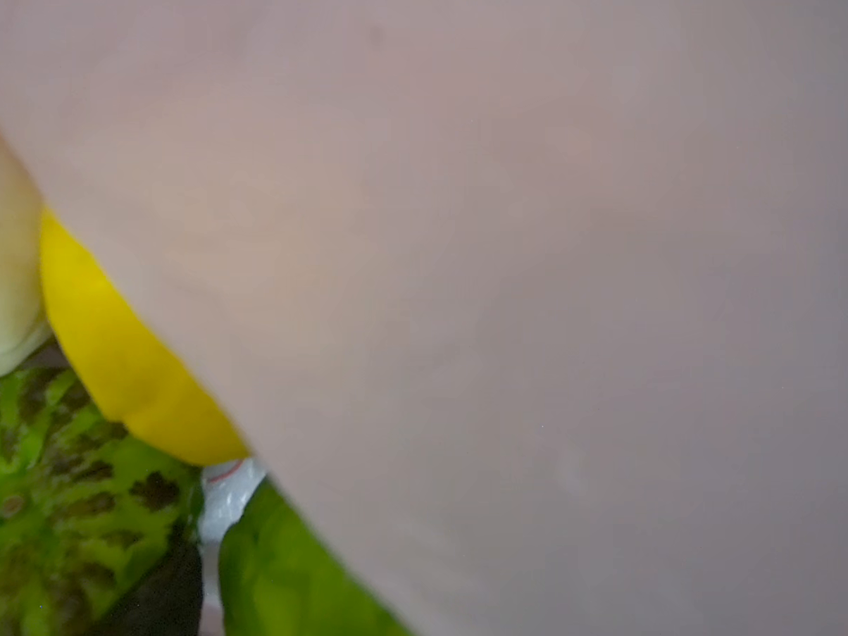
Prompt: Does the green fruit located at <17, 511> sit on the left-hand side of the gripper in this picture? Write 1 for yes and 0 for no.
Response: 1

